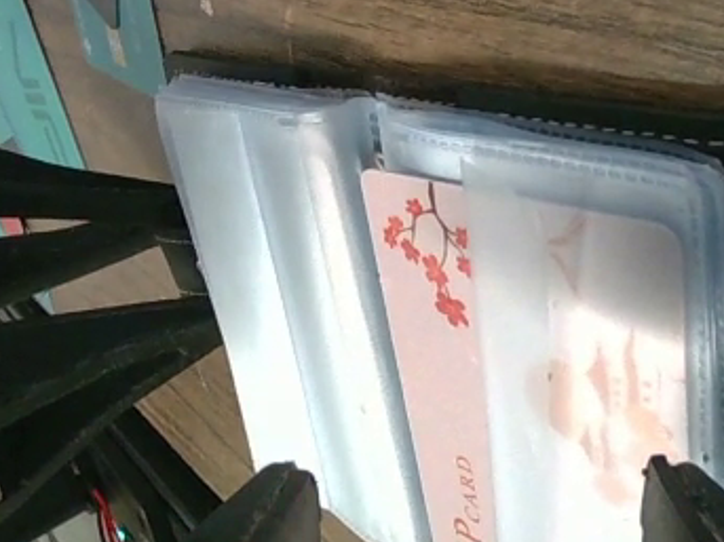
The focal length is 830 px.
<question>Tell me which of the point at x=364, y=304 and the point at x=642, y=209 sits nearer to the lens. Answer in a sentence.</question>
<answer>The closer one is the point at x=642, y=209.</answer>
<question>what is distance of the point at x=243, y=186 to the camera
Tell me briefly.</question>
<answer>0.150 m.</answer>
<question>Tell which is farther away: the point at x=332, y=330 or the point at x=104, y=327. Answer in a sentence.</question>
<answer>It would be the point at x=104, y=327.</answer>
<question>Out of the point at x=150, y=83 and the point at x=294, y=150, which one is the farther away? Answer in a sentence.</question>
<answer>That's the point at x=150, y=83.</answer>
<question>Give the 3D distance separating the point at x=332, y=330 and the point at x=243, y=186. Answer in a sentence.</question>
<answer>The distance is about 0.030 m.</answer>
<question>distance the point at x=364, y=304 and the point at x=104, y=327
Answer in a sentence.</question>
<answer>The distance is about 0.073 m.</answer>
